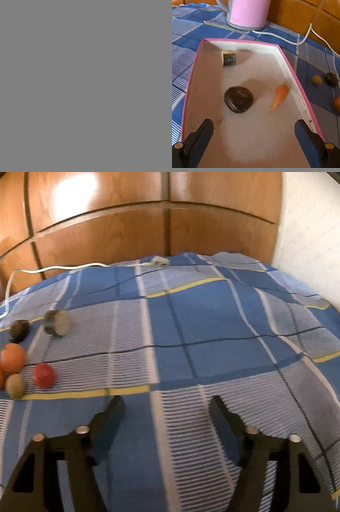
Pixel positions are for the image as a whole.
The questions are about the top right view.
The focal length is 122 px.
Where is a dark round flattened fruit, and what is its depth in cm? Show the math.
Location: (238, 100)
Endpoints: (229, 87), (247, 109)
Span in pixels = sqrt((247 - 229)^2 + (109 - 87)^2) = 28 px
Real span: about 4.2 cm
Distance = focal length * real span / span in pixels = 122 * 4.2 / 28 = 18.3 cm
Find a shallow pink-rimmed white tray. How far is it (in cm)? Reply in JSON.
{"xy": [294, 78], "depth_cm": 22.7}
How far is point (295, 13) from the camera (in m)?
0.448
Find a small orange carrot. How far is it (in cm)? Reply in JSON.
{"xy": [280, 97], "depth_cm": 20.2}
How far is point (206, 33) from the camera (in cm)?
33.0
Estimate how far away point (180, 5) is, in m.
0.528
